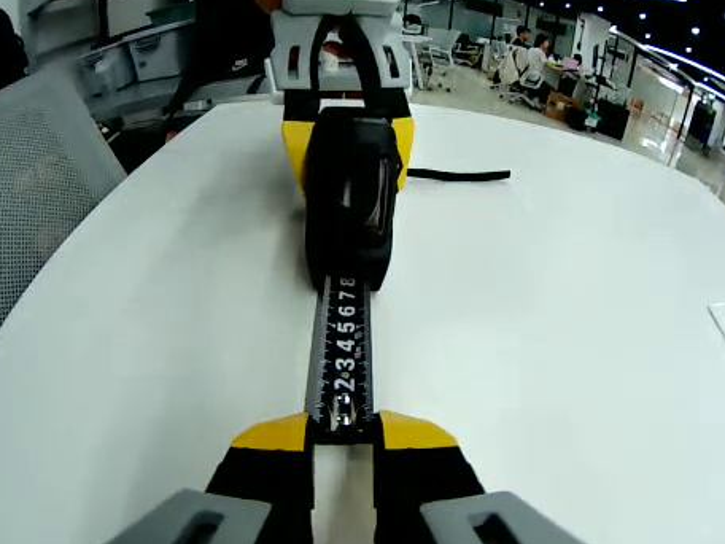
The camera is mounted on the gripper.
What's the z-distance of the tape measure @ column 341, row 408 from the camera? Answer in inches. 4.7
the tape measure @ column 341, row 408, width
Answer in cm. 2.5
